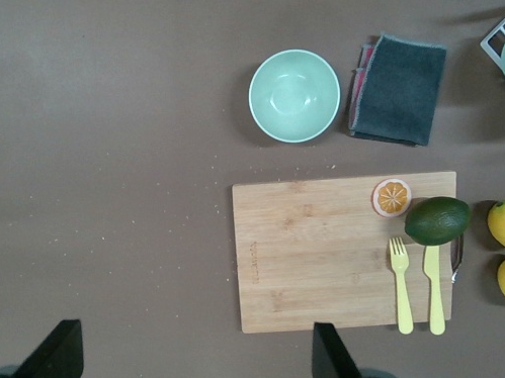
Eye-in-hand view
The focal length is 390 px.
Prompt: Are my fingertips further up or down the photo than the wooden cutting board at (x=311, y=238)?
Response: down

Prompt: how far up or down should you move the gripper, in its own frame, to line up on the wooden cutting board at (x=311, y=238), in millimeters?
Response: 61mm down

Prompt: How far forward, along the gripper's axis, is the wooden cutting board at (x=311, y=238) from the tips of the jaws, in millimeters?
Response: approx. 417mm

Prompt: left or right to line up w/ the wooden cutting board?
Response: right

